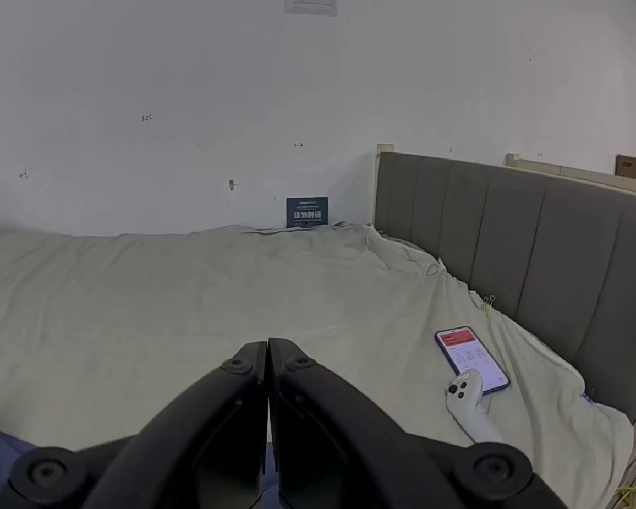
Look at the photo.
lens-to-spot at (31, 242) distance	0.855 meters
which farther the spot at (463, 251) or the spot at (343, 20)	the spot at (343, 20)
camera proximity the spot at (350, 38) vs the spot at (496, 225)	the spot at (496, 225)
